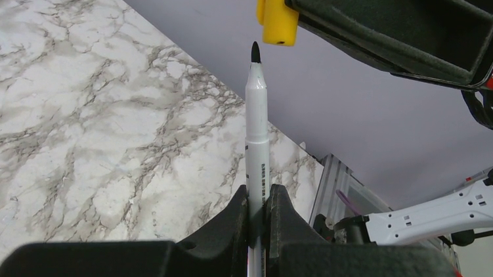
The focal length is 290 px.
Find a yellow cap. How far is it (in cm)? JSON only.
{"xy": [278, 17], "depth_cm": 8.7}
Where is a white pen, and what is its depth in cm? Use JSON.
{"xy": [256, 88], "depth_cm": 10.4}
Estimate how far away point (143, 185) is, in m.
0.452
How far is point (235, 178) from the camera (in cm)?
57.1
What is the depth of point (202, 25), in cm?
66.8
